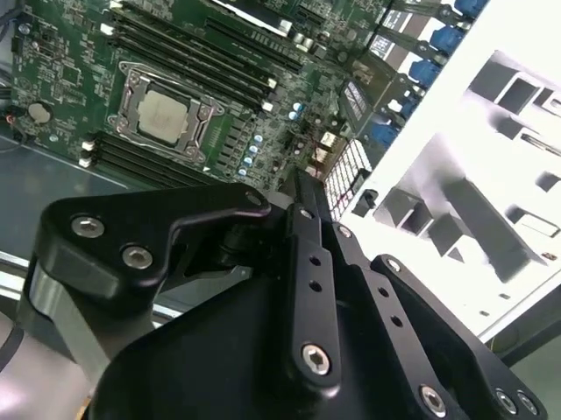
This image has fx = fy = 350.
<question>which of pixel (58,383) and pixel (469,319) does the camera see from farther away</question>
<answer>Pixel (469,319)</answer>
<question>At what distance from the camera does pixel (377,304) appear?</question>
<answer>8.8 centimeters</answer>
<question>Which has more distance from the camera: pixel (261,39) or pixel (39,265)?</question>
<answer>Pixel (261,39)</answer>
